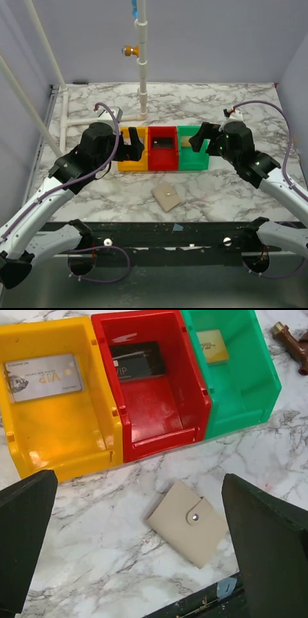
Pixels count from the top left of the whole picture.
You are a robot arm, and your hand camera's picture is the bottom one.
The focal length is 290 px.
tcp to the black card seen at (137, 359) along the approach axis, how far 28.2 centimetres
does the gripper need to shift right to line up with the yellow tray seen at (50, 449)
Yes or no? no
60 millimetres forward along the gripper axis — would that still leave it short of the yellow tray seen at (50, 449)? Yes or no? yes
